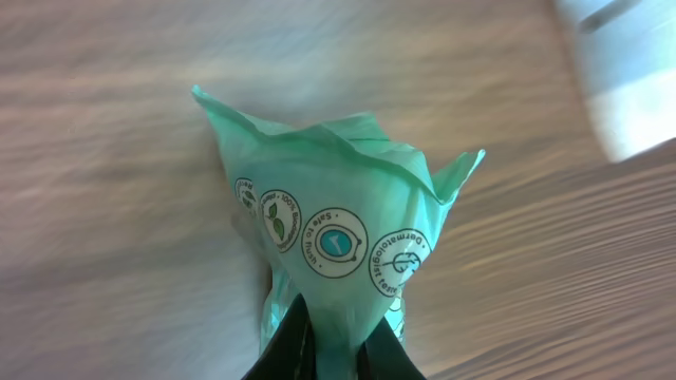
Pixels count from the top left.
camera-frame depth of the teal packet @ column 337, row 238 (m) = 0.07
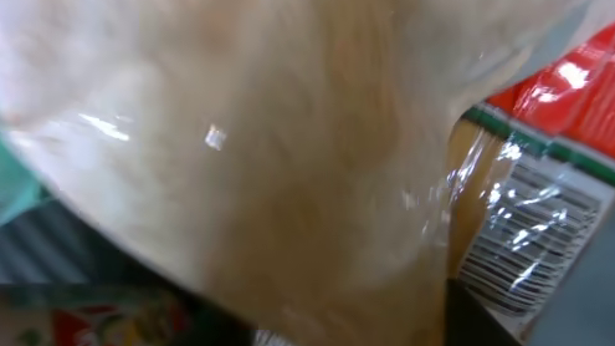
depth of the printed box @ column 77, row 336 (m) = 0.11
